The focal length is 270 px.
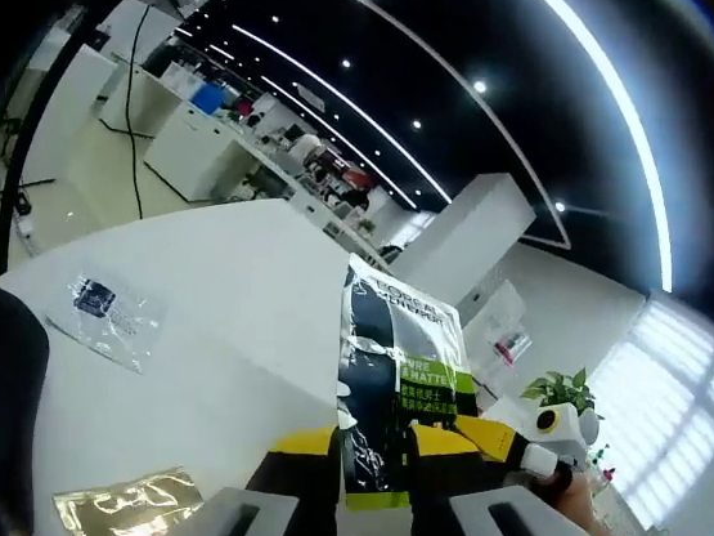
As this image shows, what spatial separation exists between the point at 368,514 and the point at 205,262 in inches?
8.91

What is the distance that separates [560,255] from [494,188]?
1.336 metres

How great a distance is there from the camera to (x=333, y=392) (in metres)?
0.204

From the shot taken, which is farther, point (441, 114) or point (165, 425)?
point (441, 114)

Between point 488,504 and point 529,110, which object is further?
point 529,110

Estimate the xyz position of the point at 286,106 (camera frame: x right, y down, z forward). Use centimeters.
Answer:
(-141.2, -322.5, 458.2)

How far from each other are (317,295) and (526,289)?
128.51 inches

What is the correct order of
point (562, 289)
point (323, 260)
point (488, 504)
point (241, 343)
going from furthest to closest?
point (562, 289) → point (323, 260) → point (241, 343) → point (488, 504)

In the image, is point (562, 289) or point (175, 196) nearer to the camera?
point (175, 196)

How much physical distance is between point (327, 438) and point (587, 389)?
4.270 feet

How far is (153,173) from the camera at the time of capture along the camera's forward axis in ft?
6.483

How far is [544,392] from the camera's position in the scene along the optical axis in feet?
2.961

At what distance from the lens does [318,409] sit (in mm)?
169

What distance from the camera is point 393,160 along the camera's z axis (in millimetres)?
4583

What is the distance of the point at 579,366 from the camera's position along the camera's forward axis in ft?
5.628

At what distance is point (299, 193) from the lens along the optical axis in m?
2.364

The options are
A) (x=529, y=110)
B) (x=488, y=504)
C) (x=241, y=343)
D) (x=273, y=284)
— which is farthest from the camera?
(x=529, y=110)

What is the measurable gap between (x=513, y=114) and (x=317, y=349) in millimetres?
2772

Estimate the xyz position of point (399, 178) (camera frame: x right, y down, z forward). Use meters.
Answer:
(0.734, -1.603, 4.630)

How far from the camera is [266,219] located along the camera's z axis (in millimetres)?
511

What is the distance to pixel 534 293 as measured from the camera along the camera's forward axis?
271.1 centimetres

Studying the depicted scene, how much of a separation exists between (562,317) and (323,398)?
2965 millimetres

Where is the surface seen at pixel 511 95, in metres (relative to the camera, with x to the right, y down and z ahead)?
(1.341, -1.610, 1.805)
